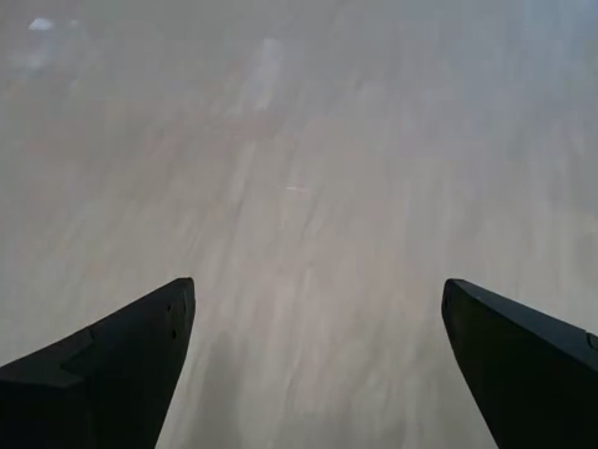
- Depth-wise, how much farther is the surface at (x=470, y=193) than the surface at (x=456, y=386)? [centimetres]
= 3.3
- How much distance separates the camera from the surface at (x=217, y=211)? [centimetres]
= 15.1
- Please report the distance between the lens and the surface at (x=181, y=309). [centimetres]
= 9.3
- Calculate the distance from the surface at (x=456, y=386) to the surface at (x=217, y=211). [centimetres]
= 9.7
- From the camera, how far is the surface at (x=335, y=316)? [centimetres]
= 13.0
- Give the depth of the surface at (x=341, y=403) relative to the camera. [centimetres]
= 11.7
